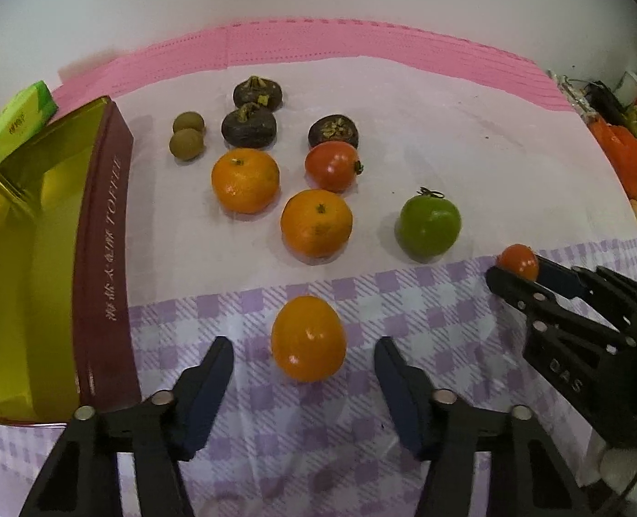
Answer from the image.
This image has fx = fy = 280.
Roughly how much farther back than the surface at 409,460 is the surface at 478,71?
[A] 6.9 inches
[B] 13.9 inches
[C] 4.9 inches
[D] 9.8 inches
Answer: A
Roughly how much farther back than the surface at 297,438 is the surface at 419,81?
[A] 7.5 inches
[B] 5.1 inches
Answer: B
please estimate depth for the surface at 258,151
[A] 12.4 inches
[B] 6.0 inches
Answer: B
